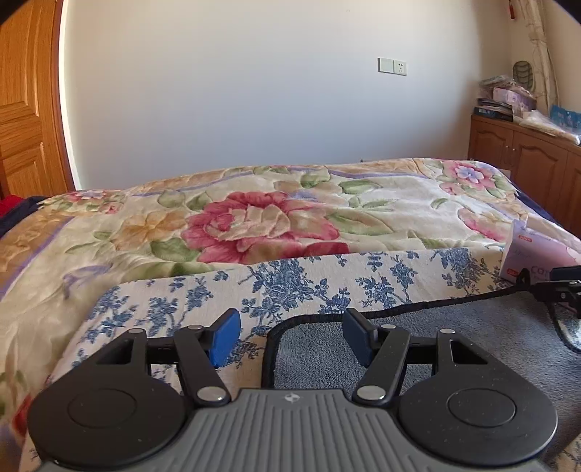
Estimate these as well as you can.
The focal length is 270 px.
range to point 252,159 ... 133.2 centimeters
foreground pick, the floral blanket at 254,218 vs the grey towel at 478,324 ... the grey towel
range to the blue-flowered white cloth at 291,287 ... 27.0 centimeters
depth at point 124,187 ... 131.3 centimeters
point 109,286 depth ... 28.2 centimeters
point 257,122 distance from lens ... 123.3 centimeters
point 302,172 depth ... 62.2 centimeters
